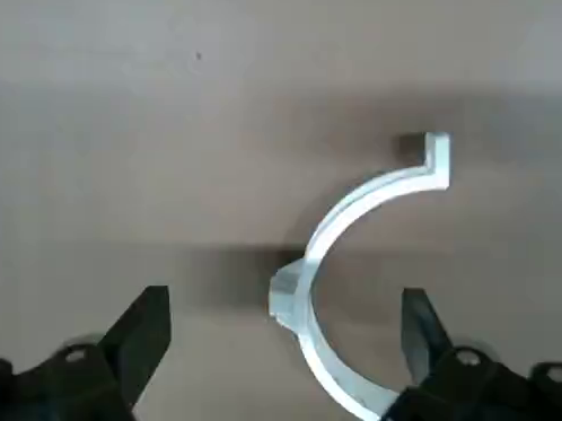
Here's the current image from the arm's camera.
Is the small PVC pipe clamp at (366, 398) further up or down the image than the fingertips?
Down.
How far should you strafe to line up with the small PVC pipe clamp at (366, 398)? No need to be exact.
Right: 0.03 metres.
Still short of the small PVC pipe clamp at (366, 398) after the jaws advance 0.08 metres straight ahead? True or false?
False.
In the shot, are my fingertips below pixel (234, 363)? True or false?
False.
